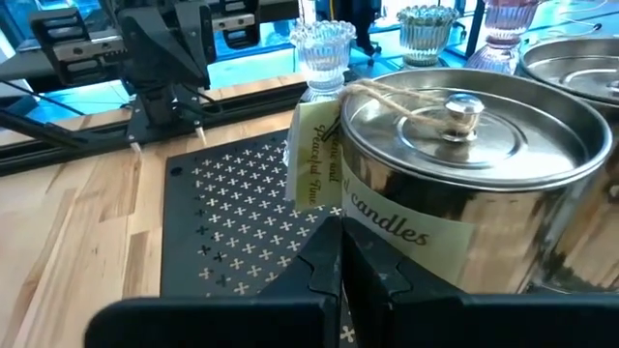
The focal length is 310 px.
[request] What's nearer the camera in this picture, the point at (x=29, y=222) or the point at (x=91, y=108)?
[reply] the point at (x=29, y=222)
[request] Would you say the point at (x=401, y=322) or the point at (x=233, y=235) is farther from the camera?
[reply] the point at (x=233, y=235)
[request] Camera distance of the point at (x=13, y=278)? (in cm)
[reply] about 34.1 cm
